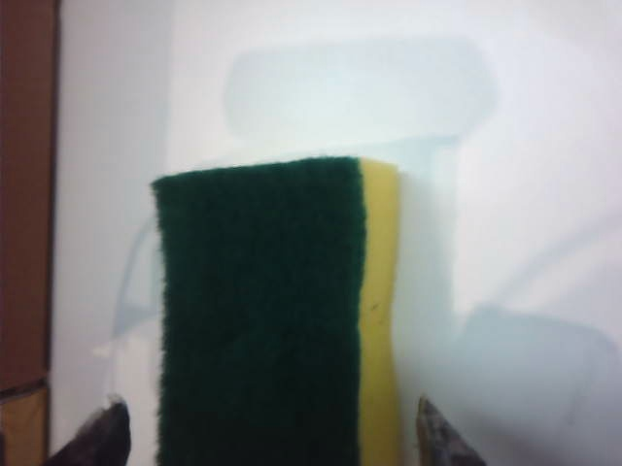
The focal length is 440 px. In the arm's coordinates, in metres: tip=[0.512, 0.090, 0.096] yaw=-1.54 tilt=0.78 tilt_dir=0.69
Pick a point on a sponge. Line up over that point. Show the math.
Sponge: pixel (261, 312)
Going straight down, the gripper lands at: (318, 382)
Error right in the image ≈ -0.018 m
Error up in the image ≈ 0.016 m
Image right, in the arm's axes = (cos(yaw), sin(yaw)) = (cos(-1.54), sin(-1.54)) = (0.031, -1.000)
Image up, in the arm's axes = (-sin(yaw), cos(yaw)) = (1.000, 0.031)
Move = error right * image right + error up * image up = -0.018 * (0.031, -1.000) + 0.016 * (1.000, 0.031) = (0.015, 0.018) m
Target = tip + move = (0.512, 0.090) + (0.015, 0.018) = (0.527, 0.108) m
Length of the move = sqrt(0.015^2 + 0.018^2) = 0.023 m
Lined up to begin with (within 0.02 m)? 0.023 >= 0.02, so no
